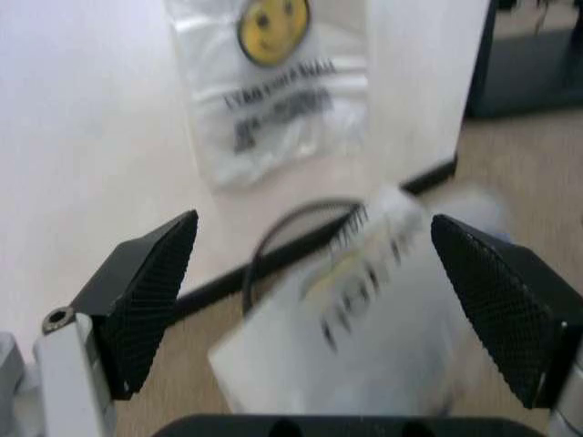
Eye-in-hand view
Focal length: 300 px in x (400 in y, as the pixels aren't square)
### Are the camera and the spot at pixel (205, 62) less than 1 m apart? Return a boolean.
true

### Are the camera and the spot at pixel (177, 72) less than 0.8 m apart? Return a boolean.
true

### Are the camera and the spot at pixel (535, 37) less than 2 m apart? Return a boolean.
true

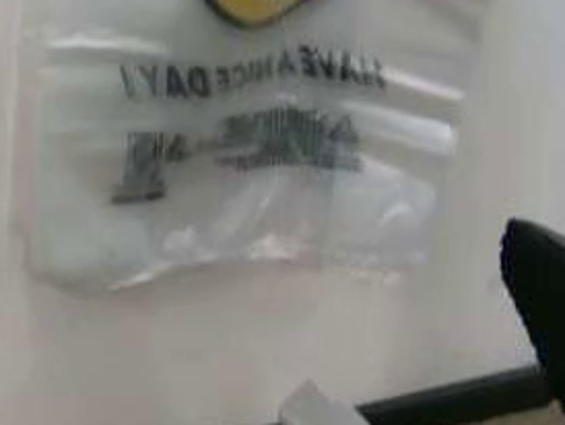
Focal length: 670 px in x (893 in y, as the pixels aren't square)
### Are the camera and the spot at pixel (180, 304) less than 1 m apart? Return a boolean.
true

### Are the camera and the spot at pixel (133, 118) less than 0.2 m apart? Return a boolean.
false

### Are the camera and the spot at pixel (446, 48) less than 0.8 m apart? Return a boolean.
true

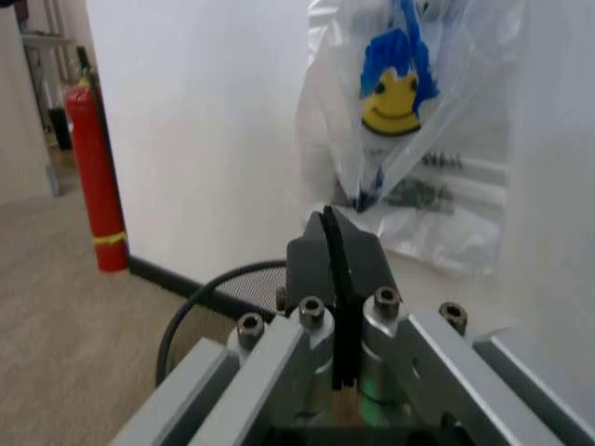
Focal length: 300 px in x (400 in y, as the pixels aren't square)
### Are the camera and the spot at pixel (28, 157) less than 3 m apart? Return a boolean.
true

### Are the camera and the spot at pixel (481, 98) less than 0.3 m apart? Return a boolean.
false

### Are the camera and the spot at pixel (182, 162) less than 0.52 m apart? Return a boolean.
false

